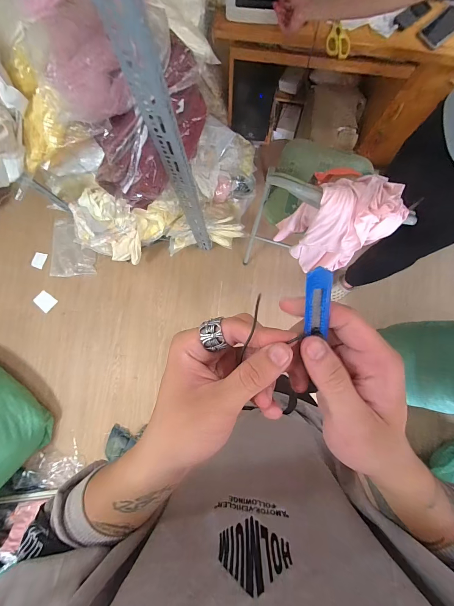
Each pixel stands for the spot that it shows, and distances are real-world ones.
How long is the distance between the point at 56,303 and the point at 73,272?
18.7 centimetres

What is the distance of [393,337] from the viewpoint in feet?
3.796

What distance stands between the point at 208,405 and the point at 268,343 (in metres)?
0.055

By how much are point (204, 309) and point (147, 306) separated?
12.30 inches

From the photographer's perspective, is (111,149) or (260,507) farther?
(111,149)

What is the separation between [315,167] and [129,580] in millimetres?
1215

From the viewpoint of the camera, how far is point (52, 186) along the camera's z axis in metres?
1.234

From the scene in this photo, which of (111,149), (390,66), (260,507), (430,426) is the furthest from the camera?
(430,426)

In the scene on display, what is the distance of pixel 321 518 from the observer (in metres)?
0.278

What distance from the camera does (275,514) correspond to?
0.286 meters

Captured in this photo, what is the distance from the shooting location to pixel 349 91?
1.373 meters

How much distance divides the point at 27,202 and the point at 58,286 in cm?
50.7

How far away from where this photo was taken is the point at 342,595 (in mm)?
214

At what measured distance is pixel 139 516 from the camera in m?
0.271

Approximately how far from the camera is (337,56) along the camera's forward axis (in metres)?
0.874

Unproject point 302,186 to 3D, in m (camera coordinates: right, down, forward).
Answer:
(0.199, -0.304, 0.723)

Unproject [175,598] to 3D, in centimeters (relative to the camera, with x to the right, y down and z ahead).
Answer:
(-3.9, 22.5, 21.0)

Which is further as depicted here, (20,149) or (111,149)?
(20,149)

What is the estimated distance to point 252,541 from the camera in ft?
0.848

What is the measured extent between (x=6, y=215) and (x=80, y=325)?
0.754 metres

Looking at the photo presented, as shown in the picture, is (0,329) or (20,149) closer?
(20,149)

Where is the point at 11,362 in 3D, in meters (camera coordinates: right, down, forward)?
(-1.148, 0.317, 1.469)

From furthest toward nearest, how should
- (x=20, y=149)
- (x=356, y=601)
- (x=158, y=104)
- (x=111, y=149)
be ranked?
(x=20, y=149) → (x=111, y=149) → (x=158, y=104) → (x=356, y=601)
